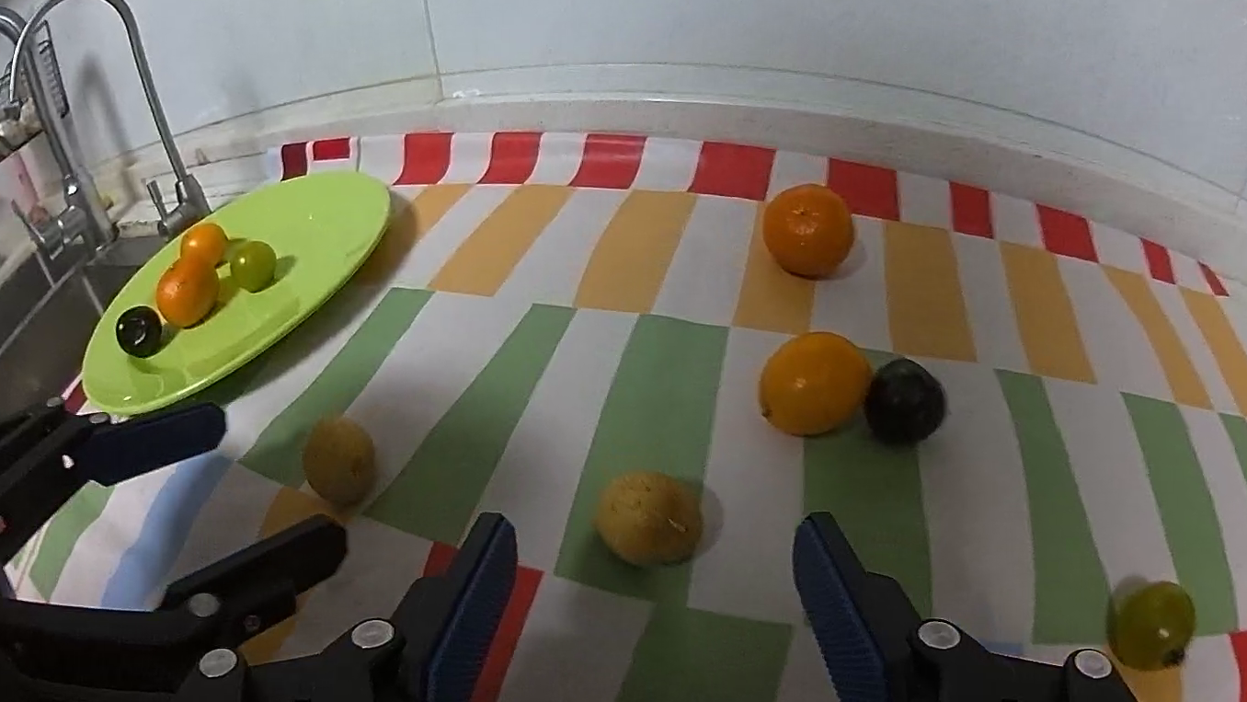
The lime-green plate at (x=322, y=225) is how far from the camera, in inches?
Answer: around 11.5in
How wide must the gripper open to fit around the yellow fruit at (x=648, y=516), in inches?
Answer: around 1.1in
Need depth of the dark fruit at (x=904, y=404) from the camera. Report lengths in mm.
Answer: around 167mm
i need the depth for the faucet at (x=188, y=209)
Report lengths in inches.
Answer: around 12.9in
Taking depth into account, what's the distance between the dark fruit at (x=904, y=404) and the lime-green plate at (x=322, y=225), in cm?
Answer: around 32.1cm
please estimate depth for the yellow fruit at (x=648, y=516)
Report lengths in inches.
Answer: around 5.5in
